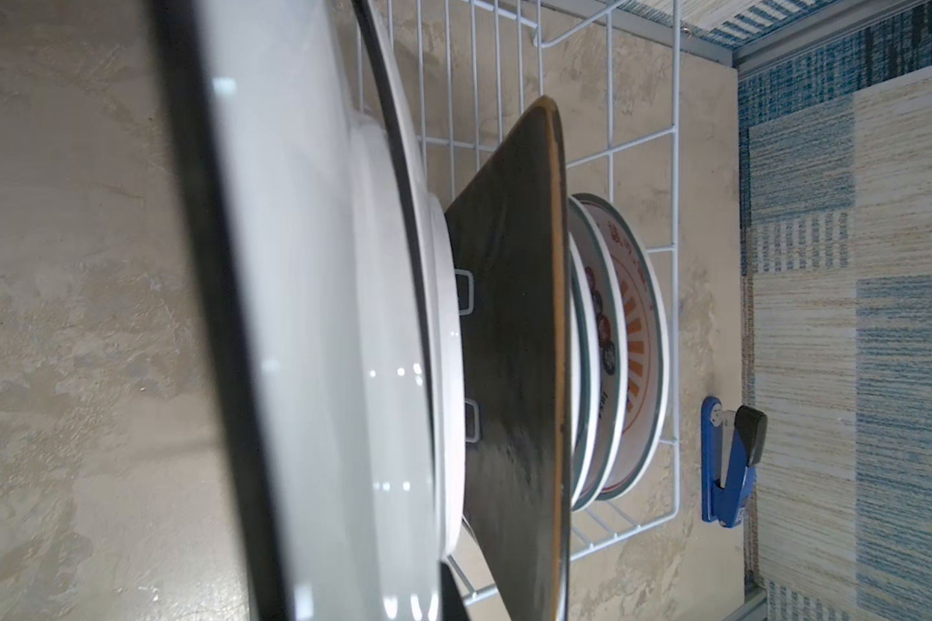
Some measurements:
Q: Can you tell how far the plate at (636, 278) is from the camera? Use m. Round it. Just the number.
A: 0.23
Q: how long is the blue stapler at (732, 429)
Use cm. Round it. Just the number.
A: 14
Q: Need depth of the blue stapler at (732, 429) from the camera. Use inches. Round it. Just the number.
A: 22
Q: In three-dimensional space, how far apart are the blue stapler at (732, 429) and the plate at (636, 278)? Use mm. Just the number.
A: 462
